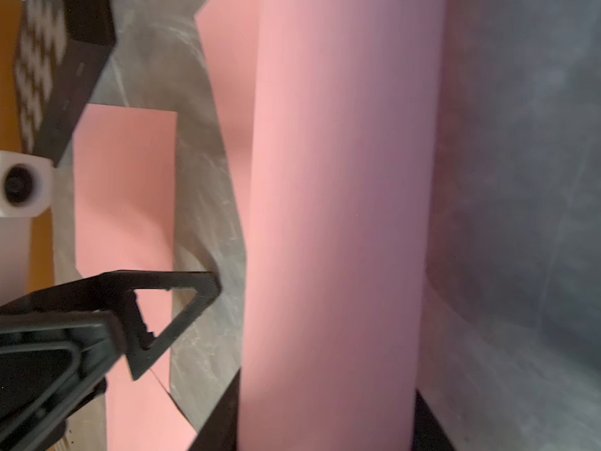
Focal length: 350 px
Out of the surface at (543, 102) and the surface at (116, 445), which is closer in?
That would be the surface at (543, 102).
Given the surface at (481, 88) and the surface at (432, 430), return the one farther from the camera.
the surface at (481, 88)
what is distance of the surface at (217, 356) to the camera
Close to 243 mm.
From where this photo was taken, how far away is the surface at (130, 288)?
Close to 240 mm.
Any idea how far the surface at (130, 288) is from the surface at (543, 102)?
Best guess: 243 mm.
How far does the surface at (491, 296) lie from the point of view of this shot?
It's about 110 mm away.
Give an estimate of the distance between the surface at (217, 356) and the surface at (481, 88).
Estimated: 215 mm.
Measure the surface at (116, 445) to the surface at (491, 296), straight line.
My estimate is 469 mm.
